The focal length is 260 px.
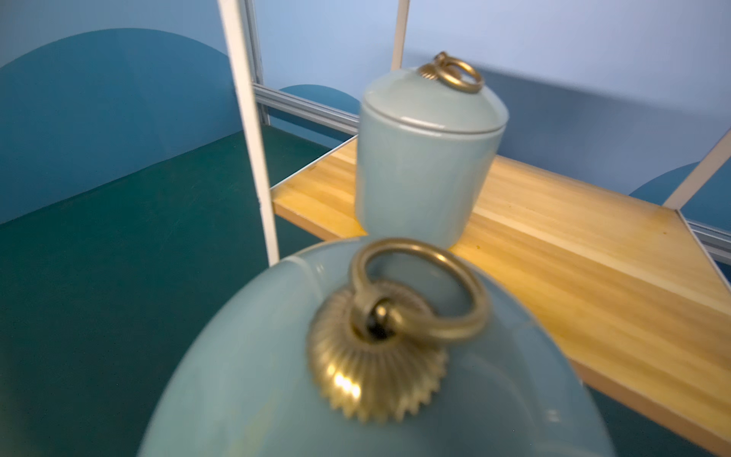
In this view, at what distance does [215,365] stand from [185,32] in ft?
2.082

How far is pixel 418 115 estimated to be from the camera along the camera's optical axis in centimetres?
12.4

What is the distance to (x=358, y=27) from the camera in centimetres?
48.2

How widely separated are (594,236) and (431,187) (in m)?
0.156

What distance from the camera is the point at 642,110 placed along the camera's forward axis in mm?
347

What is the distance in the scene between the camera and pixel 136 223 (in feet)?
1.285

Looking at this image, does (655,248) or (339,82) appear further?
(339,82)

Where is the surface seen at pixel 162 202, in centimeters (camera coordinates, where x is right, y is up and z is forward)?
(-34.1, 2.8, 43.3)

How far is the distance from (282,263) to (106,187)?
21.74 inches

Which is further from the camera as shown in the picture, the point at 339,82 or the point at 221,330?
the point at 339,82

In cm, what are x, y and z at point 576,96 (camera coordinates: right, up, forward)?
(31.0, 16.9, 37.3)

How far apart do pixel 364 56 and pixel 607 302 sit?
0.510m

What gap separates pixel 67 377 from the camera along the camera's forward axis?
235mm

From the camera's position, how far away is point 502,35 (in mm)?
385

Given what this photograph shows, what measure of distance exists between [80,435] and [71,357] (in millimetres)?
78

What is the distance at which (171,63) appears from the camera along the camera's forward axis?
1.591 ft

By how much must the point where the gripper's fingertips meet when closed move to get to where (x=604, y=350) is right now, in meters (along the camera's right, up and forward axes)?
(0.126, -0.013, 0.039)

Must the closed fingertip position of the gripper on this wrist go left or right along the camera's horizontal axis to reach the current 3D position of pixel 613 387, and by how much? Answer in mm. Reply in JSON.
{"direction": "right", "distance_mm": 120}

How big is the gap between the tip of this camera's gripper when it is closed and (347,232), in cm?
9.1

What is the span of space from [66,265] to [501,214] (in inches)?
19.83

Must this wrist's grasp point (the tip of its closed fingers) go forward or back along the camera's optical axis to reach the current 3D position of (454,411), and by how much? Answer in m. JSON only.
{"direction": "back", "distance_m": 0.040}

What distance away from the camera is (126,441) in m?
0.207

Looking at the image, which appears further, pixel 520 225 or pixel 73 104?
pixel 73 104

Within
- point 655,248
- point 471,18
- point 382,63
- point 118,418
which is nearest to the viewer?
point 655,248

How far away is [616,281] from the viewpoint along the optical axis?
16.9 centimetres

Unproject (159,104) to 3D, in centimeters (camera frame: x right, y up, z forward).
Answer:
(-39.5, 20.8, 49.3)

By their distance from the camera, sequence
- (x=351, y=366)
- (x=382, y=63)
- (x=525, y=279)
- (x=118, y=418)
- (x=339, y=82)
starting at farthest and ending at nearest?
(x=339, y=82) > (x=382, y=63) > (x=118, y=418) > (x=525, y=279) > (x=351, y=366)
